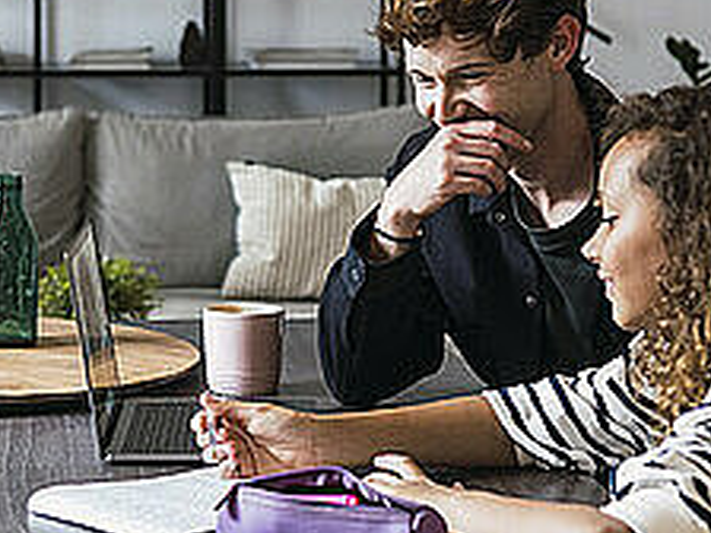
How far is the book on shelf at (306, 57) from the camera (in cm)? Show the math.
Endpoints: (245, 60), (370, 59)
True span ≈ 34.9 cm
Span in the image = √((370 − 245)² + (60 − 59)²) = 125 px
Focal length ≈ 2390 px
Distance = focal length × true span / span in the image = 2390 × 34.9 / 125 = 667.3 cm
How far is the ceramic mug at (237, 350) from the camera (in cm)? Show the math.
Endpoints: (243, 302), (243, 400)
True span ≈ 10.5 cm
Span in the image = 400 − 302 = 98 px
Distance = focal length × true span / span in the image = 2390 × 10.5 / 98 = 256.1 cm
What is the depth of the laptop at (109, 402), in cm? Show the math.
Endpoints: (91, 227), (131, 467)
True span ≈ 23.9 cm
Span in the image = √((131 − 91)² + (467 − 227)²) = 243 px
Distance = focal length × true span / span in the image = 2390 × 23.9 / 243 = 235.1 cm
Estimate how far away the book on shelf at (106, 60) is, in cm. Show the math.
Endpoints: (68, 59), (154, 59)
True span ≈ 24.0 cm
Span in the image = 154 − 68 = 86 px
Distance = focal length × true span / span in the image = 2390 × 24.0 / 86 = 667.0 cm
